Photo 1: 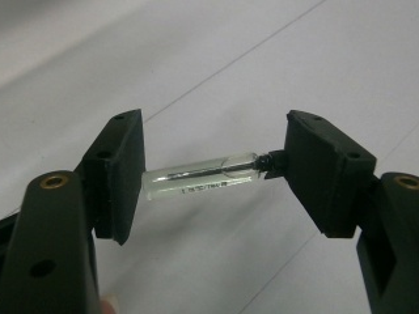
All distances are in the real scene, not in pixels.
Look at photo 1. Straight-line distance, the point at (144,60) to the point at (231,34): 5cm.
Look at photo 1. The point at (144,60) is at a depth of 15cm.
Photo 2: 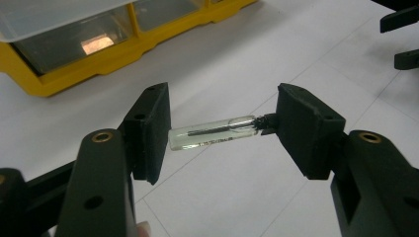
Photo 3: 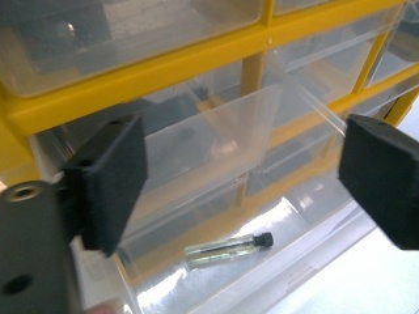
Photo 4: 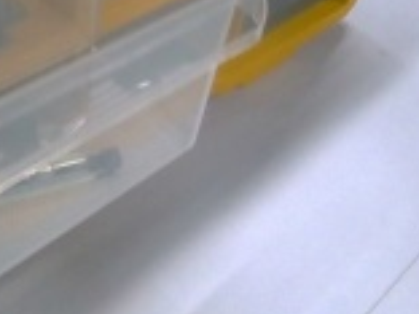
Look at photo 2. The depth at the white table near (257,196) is 20cm.
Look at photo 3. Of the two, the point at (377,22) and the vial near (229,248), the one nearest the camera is the point at (377,22).
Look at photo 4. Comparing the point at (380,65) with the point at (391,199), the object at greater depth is the point at (380,65).
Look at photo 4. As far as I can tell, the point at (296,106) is 41cm from the camera.
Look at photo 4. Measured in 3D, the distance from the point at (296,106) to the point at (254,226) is 11cm.
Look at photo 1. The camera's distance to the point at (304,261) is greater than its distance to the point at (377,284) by 6cm.
